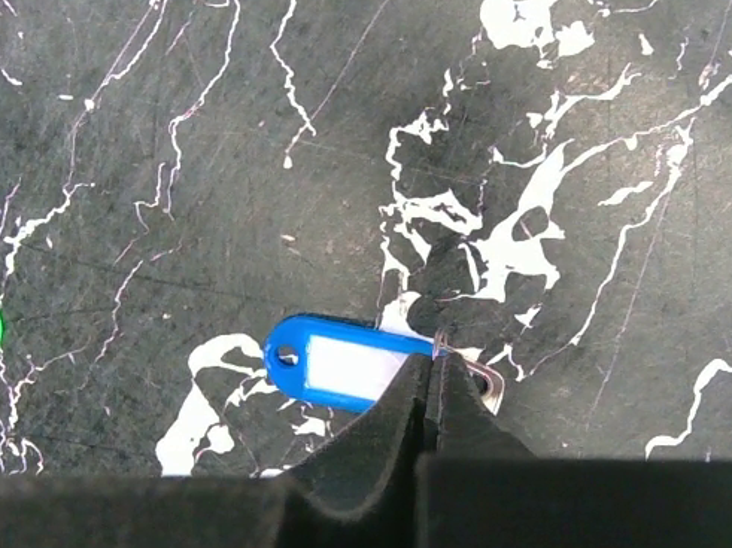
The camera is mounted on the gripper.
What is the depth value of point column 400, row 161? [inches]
5.9
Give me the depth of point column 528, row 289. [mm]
151
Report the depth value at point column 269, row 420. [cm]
17.4
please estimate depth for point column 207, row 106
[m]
0.155
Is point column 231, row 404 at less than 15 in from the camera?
Yes.
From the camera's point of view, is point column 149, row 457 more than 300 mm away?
No.
